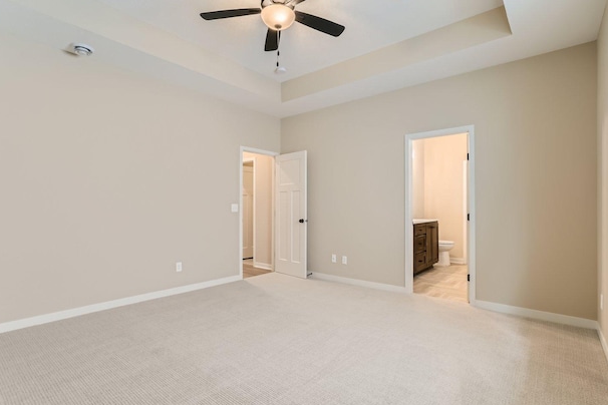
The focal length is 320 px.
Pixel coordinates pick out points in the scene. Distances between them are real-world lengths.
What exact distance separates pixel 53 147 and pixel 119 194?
76cm

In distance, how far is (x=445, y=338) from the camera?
2663 mm

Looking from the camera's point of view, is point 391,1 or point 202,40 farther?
point 202,40

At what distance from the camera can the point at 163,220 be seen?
403 cm

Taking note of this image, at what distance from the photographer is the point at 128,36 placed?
3.14 metres

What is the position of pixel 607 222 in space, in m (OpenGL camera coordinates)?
(2.26, -0.15, -2.35)

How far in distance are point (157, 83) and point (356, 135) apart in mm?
2716

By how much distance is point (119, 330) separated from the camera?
9.45ft

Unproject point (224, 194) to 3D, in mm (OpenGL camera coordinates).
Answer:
(-1173, 109, -4689)

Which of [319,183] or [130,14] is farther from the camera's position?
[319,183]

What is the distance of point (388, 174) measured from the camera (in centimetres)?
429

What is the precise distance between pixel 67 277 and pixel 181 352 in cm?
173

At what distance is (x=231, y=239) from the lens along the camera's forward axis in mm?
4767

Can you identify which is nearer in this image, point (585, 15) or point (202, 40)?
point (585, 15)

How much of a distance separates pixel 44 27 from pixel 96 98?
2.53 feet

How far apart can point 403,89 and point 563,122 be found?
5.84ft

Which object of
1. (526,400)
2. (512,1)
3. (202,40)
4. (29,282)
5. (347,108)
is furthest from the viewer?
(347,108)

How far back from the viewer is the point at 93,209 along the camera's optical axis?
3.45m

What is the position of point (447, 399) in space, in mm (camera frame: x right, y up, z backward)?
(832, -1140, -1820)

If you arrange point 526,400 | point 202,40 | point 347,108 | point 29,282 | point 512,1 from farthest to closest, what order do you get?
point 347,108, point 202,40, point 29,282, point 512,1, point 526,400

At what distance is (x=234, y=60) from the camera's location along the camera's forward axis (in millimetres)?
4042

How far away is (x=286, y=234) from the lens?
17.6 ft

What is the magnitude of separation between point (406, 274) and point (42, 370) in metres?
3.68
